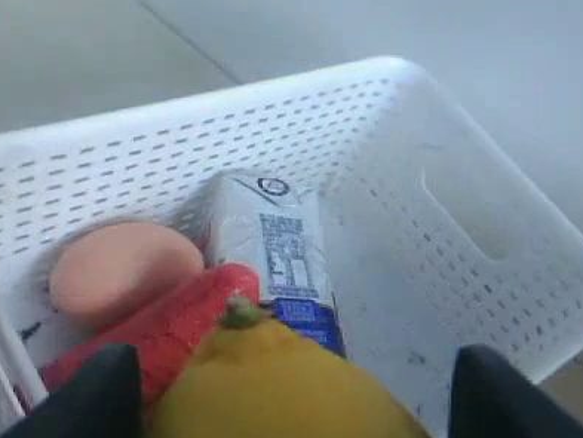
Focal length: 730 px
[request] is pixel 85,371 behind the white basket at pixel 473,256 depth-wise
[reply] No.
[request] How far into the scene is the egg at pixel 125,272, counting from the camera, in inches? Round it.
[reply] About 10 inches.
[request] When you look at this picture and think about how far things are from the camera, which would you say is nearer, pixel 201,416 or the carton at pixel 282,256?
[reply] Pixel 201,416.
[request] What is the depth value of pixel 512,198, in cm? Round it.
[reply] About 31 centimetres.
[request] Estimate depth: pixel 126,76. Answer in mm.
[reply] About 378 millimetres.
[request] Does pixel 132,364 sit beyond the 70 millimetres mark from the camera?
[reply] Yes.
